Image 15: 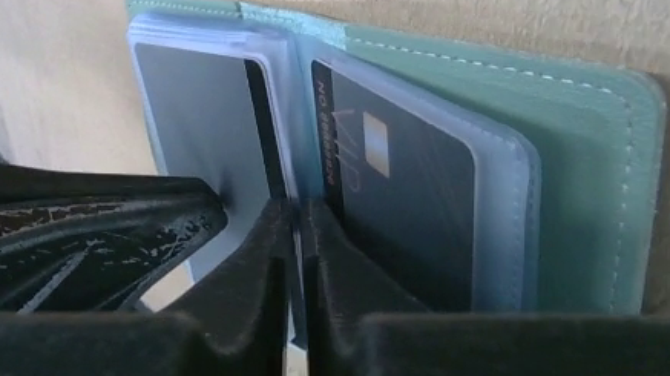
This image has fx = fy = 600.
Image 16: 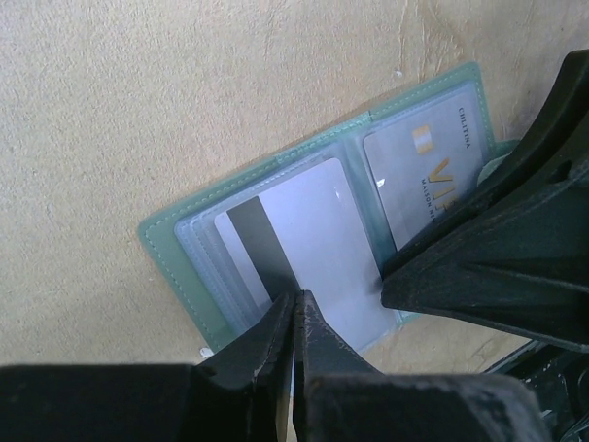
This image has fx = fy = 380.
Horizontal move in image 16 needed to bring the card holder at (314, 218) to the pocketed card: right.
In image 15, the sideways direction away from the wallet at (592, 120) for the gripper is left.
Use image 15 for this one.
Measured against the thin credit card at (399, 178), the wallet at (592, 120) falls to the right in the image.
